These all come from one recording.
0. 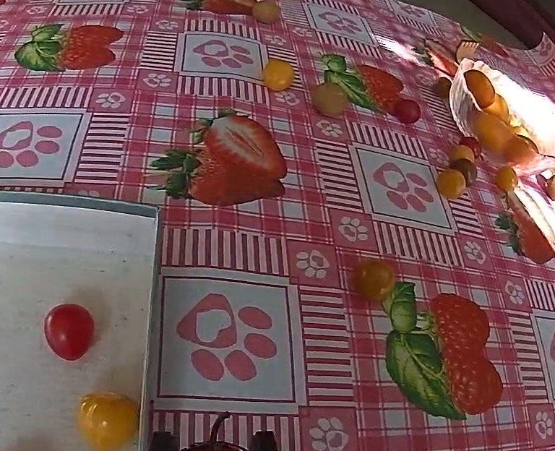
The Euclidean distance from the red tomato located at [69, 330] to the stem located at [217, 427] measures 76 mm.
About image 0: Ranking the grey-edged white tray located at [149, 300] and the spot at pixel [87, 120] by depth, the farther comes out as the spot at pixel [87, 120].
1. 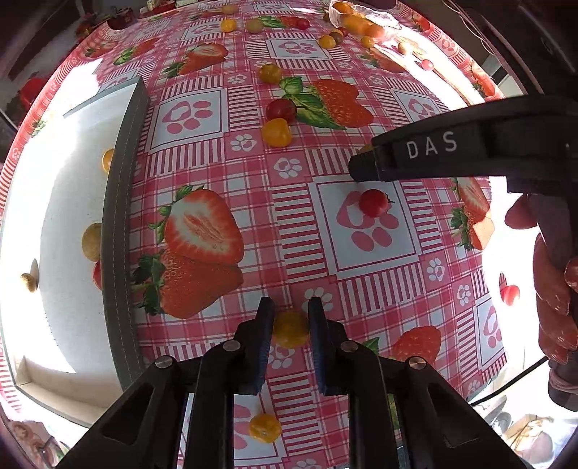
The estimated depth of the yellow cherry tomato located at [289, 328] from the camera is 116 mm.
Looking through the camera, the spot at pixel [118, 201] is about 113 mm away.
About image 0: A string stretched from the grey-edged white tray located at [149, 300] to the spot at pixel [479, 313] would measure 202 mm.
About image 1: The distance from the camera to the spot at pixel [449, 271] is 147 mm.
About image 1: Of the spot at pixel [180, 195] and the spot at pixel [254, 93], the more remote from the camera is the spot at pixel [254, 93].
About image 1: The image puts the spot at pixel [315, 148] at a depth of 158 mm.
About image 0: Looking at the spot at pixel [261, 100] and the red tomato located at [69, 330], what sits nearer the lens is the red tomato located at [69, 330].
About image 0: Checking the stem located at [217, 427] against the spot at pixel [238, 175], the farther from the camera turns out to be the spot at pixel [238, 175].
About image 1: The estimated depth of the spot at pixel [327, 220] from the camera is 145 mm.
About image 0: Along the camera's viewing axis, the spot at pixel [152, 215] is 198 mm out.
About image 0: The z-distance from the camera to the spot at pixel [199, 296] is 213 mm.
